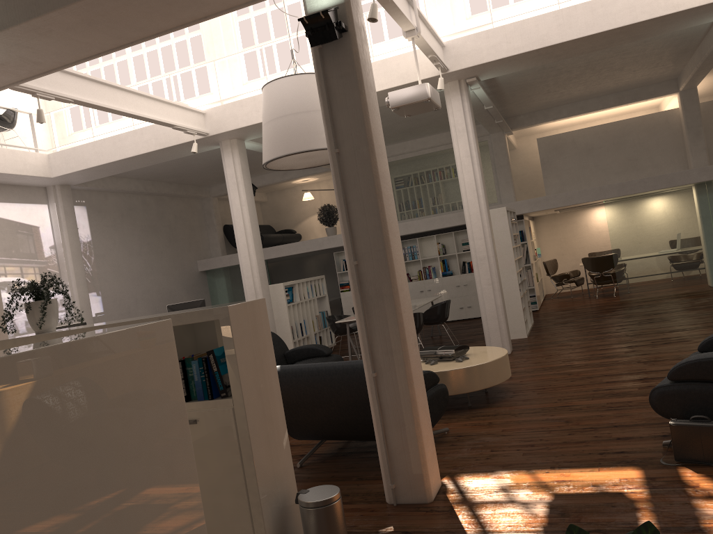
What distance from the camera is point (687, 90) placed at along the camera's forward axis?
15.5 metres

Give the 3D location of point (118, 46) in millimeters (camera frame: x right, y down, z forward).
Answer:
(-2756, -2562, 7157)

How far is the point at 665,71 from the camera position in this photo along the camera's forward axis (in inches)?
570

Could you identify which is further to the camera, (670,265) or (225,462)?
(670,265)

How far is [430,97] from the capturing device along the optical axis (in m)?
7.97

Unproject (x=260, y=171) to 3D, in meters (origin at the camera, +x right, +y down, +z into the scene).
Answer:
(-2.93, -2.93, 18.88)

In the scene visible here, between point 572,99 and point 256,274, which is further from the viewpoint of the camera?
point 572,99

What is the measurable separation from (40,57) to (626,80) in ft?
42.1

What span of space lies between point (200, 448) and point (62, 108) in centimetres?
1132

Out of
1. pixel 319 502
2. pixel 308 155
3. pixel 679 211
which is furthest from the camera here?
pixel 679 211

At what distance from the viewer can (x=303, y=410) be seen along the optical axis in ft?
20.7

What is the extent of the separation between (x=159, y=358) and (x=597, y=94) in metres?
15.2

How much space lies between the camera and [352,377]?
5.87 m

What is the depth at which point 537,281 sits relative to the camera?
17.7m

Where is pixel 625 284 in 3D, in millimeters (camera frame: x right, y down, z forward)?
(6865, 435, 15751)

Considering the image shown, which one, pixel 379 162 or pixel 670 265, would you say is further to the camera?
pixel 670 265

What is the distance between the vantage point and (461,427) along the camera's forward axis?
23.2ft

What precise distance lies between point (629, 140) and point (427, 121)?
18.2ft

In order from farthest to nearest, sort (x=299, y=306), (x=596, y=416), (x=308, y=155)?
(x=299, y=306), (x=308, y=155), (x=596, y=416)

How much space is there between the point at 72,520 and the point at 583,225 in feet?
64.3

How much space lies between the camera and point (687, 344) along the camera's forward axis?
31.1 ft

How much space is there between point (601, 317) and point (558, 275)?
505 cm

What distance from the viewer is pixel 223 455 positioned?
4.32 meters
